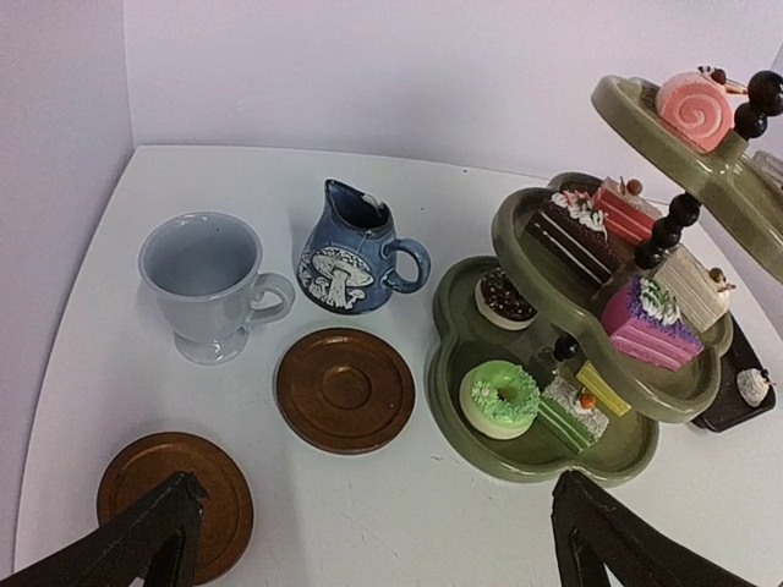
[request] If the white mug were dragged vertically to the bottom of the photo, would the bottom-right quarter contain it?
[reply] no
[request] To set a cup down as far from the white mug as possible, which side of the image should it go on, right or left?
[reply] right
